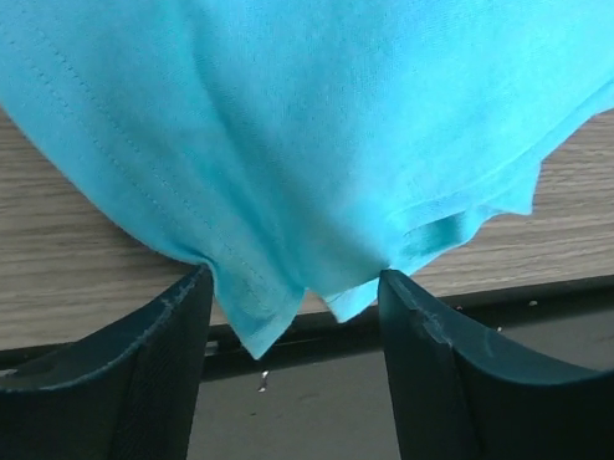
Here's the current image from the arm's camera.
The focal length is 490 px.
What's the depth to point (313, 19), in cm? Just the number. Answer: 11.9
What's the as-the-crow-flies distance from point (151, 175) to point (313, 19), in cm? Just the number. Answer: 5.7
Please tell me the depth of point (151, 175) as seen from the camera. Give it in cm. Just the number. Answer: 12.7
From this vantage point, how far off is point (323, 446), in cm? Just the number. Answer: 19.4
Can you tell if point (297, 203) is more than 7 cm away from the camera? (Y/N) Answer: Y.
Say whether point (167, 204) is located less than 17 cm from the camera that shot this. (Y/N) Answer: Y.
